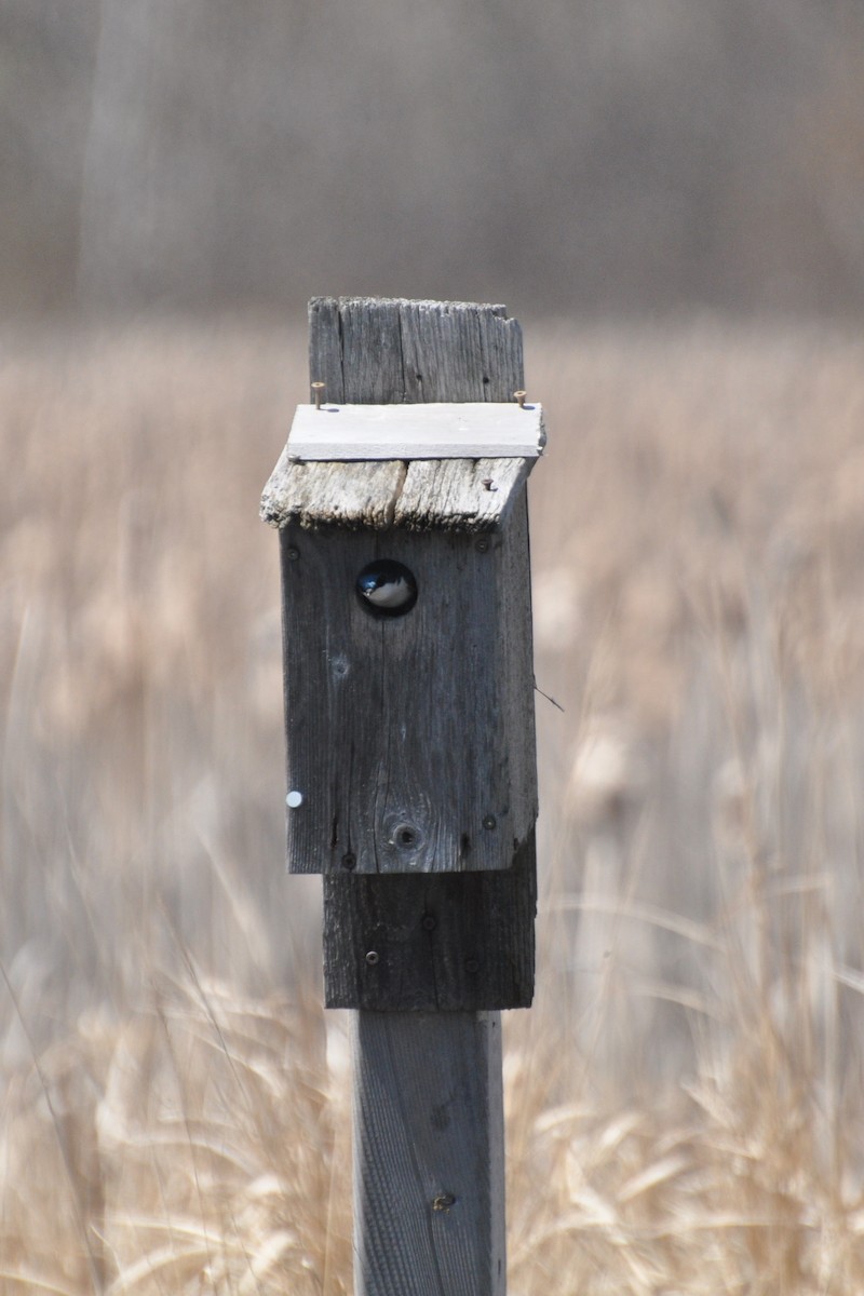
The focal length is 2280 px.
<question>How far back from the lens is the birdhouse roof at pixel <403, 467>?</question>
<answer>4.6 feet.</answer>
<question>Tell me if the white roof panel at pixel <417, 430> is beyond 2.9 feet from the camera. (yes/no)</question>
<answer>Yes.</answer>
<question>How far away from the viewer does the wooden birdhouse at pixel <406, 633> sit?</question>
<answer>4.6 feet.</answer>
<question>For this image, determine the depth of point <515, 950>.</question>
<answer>4.8 feet.</answer>
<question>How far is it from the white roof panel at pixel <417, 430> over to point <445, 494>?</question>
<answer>0.2 feet.</answer>
